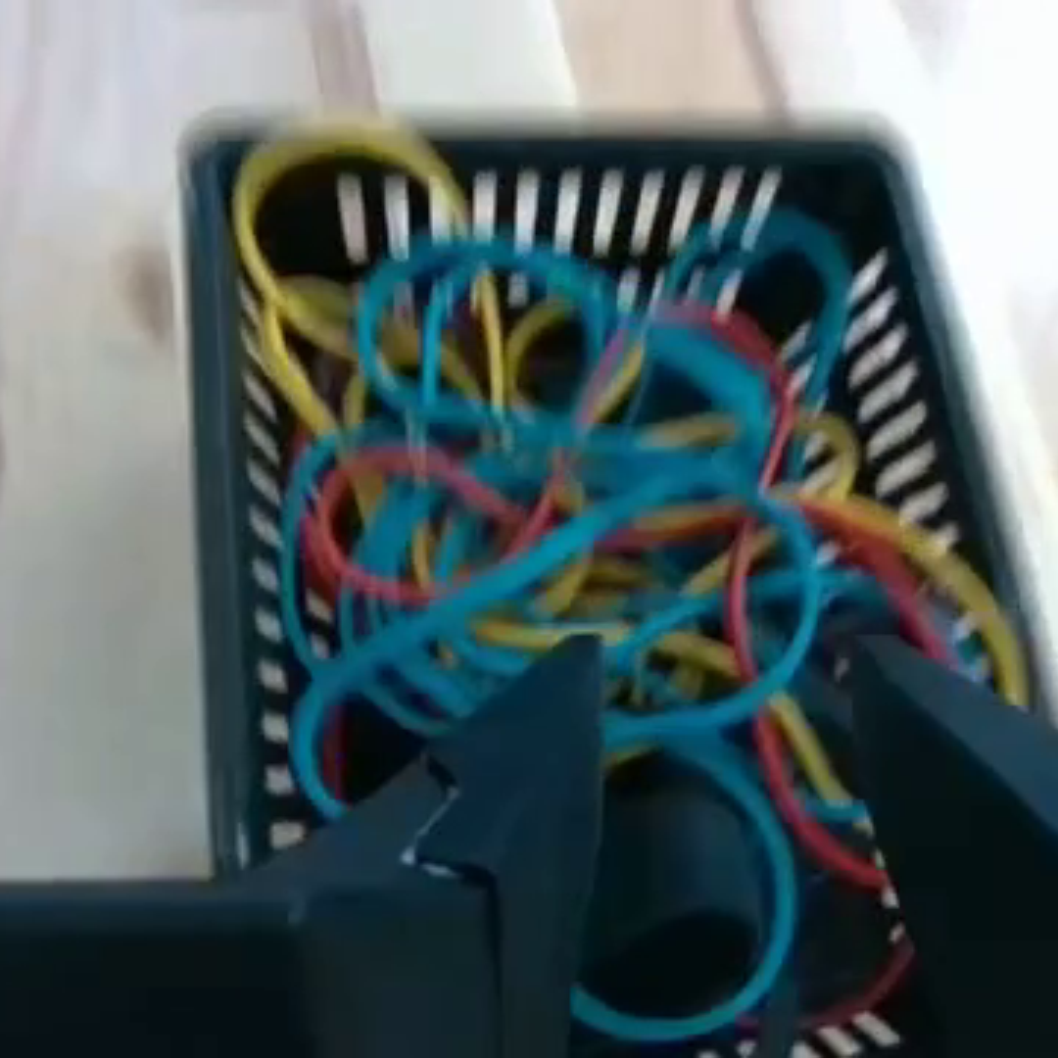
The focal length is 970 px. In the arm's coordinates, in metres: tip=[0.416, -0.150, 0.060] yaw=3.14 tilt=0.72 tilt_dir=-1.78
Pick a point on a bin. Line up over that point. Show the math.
Bin: pixel (230, 515)
Spot straight below the gripper: (716, 711)
Error right in the image ~ -0.063 m
Error up in the image ~ 0.022 m
Image right, in the arm's axes = (cos(yaw), sin(yaw)) = (cos(3.14), sin(3.14)) = (-1.000, 0.002)
Image up, in the arm's axes = (-sin(yaw), cos(yaw)) = (-0.002, -1.000)
Move = error right * image right + error up * image up = -0.063 * (-1.000, 0.002) + 0.022 * (-0.002, -1.000) = (0.063, -0.022) m
Target = tip + move = (0.416, -0.150) + (0.063, -0.022) = (0.479, -0.172) m
Distance to move = sqrt(0.063**2 + (-0.022)**2) = 0.067 m
Lined up before moving (within 0.02 m)? 0.067 >= 0.02, so no
